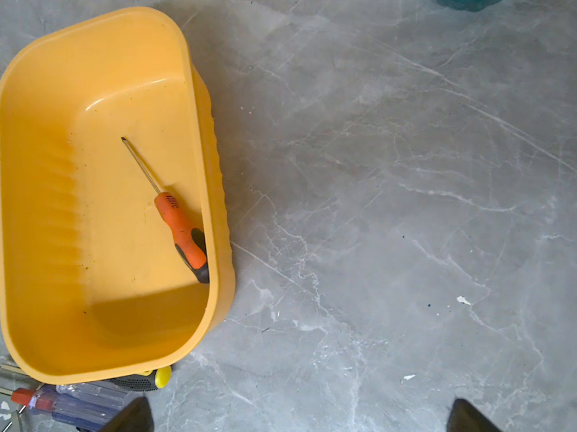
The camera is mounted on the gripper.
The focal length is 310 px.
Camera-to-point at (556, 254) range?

22.9 cm

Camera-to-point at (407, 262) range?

24.4 cm

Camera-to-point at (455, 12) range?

27.4 cm

